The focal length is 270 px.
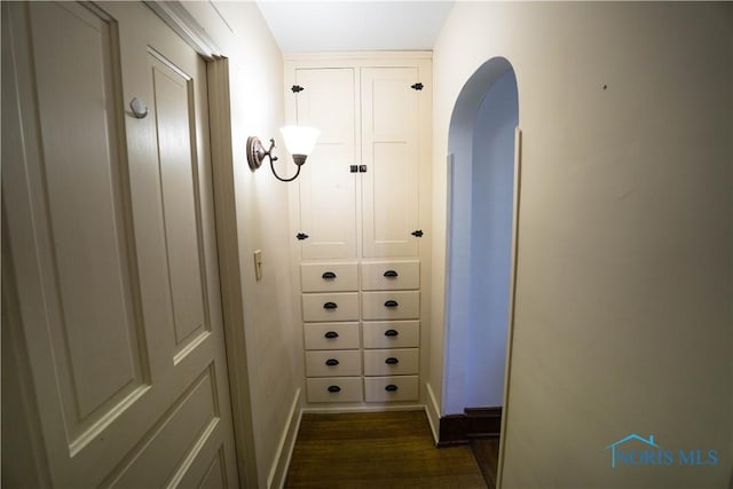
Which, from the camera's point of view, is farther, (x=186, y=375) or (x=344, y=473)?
(x=344, y=473)

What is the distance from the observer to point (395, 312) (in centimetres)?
184

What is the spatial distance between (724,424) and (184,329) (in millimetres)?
1076

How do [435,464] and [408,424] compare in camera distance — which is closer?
[435,464]

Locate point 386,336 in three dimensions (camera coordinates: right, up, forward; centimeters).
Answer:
(14, -63, 186)

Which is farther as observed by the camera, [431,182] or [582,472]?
[431,182]

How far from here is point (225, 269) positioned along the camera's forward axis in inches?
38.1

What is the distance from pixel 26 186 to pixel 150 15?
1.73 ft

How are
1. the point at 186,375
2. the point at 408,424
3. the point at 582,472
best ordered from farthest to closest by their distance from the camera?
the point at 408,424 → the point at 186,375 → the point at 582,472

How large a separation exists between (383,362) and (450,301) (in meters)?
0.71

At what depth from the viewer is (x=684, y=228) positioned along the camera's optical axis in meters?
0.38

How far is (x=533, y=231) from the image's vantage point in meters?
0.74

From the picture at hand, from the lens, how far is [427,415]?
1.86 metres

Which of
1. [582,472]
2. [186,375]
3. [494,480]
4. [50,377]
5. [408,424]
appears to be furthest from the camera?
[408,424]

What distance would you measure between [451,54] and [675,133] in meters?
1.24

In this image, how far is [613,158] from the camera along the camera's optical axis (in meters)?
0.48

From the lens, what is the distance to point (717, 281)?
1.15ft

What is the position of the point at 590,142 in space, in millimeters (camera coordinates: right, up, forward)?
(440, 200, 528)

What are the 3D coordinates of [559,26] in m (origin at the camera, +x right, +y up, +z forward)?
(0.43, 0.48, 0.59)

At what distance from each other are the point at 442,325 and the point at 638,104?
1.34 metres

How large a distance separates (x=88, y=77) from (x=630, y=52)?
0.97 metres

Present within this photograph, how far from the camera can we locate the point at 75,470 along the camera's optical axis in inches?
18.8

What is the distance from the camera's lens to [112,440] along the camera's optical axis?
1.80 ft
